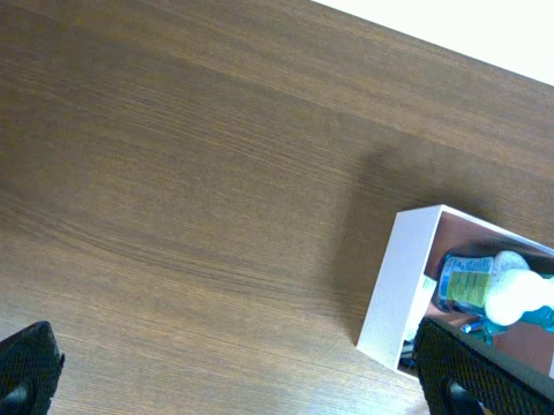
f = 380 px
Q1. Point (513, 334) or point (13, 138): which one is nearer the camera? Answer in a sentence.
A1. Point (13, 138) is nearer.

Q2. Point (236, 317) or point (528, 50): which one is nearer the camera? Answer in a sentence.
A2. Point (236, 317) is nearer.

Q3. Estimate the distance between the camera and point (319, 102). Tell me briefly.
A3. Approximately 20.7 inches.

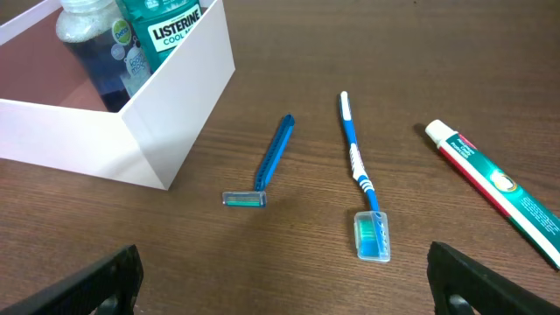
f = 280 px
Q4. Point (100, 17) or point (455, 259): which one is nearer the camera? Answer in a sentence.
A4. Point (455, 259) is nearer.

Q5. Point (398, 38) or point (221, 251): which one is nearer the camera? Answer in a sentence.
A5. Point (221, 251) is nearer.

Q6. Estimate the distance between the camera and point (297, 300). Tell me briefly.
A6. Approximately 7.6 inches.

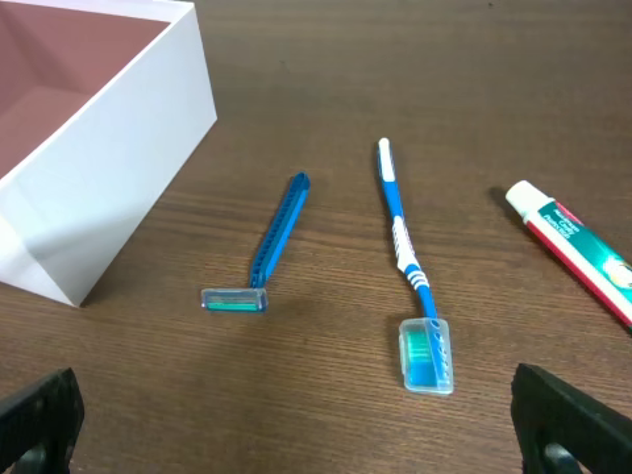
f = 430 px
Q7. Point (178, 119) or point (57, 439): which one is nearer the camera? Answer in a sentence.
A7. Point (57, 439) is nearer.

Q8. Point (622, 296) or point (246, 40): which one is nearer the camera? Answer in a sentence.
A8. Point (622, 296) is nearer.

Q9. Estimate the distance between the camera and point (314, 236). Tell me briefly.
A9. Approximately 10.8 inches.

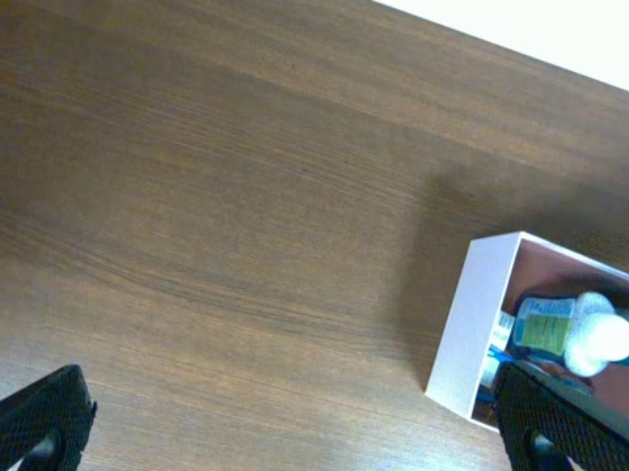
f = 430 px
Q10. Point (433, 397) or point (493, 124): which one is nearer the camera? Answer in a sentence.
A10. Point (433, 397) is nearer.

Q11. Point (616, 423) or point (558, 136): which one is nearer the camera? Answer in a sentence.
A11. Point (616, 423) is nearer.

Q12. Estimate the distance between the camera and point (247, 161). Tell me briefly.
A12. Approximately 19.2 inches.

